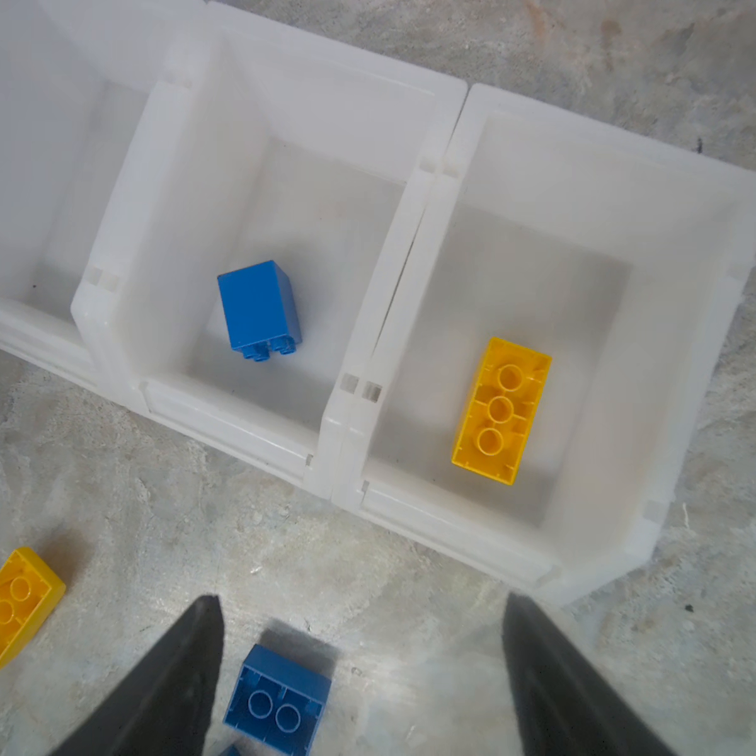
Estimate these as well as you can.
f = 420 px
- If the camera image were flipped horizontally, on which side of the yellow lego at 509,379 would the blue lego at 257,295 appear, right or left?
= right
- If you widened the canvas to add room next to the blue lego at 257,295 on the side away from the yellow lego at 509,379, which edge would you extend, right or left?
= left
